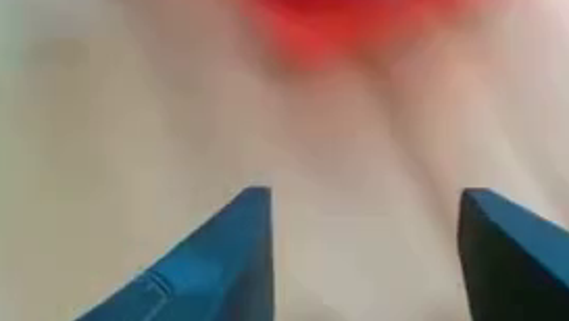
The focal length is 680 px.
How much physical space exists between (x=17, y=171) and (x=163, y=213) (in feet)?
0.177

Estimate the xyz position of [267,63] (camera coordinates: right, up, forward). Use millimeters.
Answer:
(-6, 37, 256)

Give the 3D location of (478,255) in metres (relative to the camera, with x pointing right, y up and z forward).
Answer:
(0.028, -0.013, 0.098)

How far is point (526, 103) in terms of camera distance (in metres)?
0.251

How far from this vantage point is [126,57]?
256 millimetres

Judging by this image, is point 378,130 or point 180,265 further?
point 378,130

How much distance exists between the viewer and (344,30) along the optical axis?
0.245 meters

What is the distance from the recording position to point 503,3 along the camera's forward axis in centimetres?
26.4

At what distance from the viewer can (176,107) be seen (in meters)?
0.250

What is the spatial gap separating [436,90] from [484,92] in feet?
0.060

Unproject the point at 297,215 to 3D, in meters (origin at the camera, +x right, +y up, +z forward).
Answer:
(0.005, -0.019, 0.239)

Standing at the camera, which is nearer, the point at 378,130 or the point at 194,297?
the point at 194,297

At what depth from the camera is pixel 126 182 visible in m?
0.242

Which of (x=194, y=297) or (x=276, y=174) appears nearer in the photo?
(x=194, y=297)

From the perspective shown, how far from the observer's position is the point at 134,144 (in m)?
0.246

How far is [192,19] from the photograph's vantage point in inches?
10.29

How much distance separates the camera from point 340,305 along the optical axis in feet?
0.754

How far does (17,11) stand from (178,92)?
0.236 feet

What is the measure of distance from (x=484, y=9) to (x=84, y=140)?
16.1cm

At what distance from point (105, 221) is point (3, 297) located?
4.0cm

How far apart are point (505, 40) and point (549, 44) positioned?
0.017m
